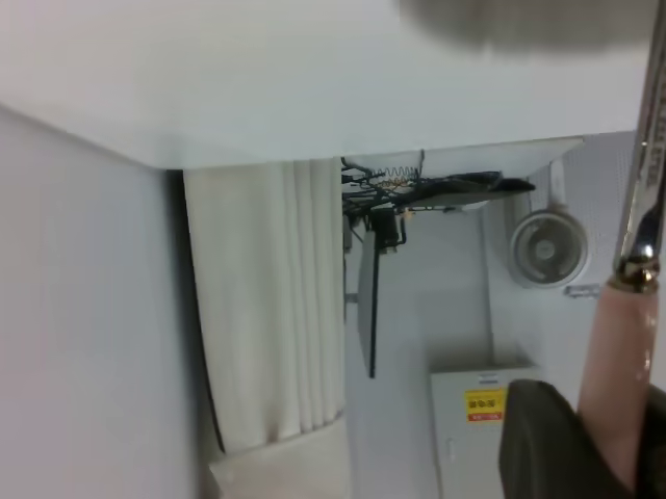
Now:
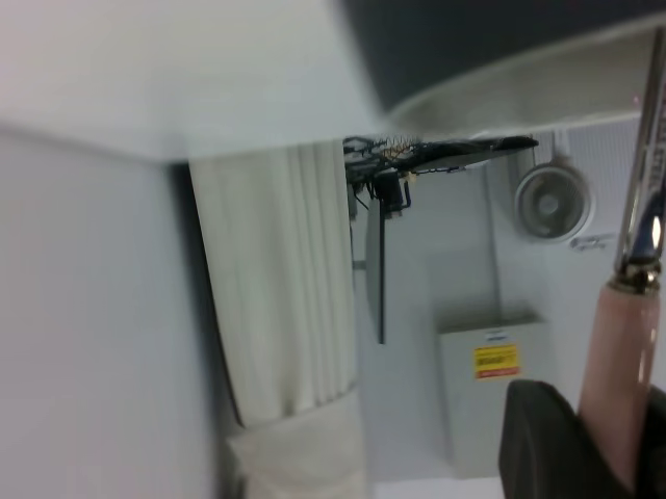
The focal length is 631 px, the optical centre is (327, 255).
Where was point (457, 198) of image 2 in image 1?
[452, 239]
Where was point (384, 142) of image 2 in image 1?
[383, 174]
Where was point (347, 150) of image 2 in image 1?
[345, 178]
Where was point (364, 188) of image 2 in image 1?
[360, 222]
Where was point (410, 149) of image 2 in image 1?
[408, 183]
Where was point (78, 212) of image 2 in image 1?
[63, 210]
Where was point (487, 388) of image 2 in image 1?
[479, 431]
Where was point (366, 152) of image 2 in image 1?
[364, 182]
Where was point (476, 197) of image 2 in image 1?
[471, 239]
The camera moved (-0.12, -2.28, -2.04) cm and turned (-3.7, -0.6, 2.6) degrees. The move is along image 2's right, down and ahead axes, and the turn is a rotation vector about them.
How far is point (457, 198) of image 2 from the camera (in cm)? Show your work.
Same point in image 1: (452, 239)
Lens distortion: small
With the camera's turn undone = (452, 239) rotated by (3.7, 0.6, -2.6) degrees = (458, 192)
Disparity in y = 192 - 198 = -6 px, too small to triangulate
Depth by eye ≈ 298.5 cm
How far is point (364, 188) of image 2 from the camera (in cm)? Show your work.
Same point in image 1: (360, 222)
Lens distortion: small
With the camera's turn undone = (360, 222) rotated by (3.7, 0.6, -2.6) degrees = (364, 179)
Disparity in y = 179 - 188 = -9 px, too small to triangulate
Depth by eye ≈ 211.5 cm
